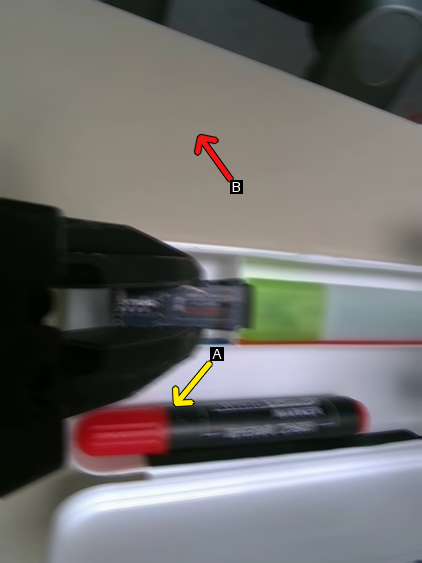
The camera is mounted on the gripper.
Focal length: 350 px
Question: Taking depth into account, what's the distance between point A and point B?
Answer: 109mm

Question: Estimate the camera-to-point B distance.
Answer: 141mm

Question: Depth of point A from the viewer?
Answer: 140mm

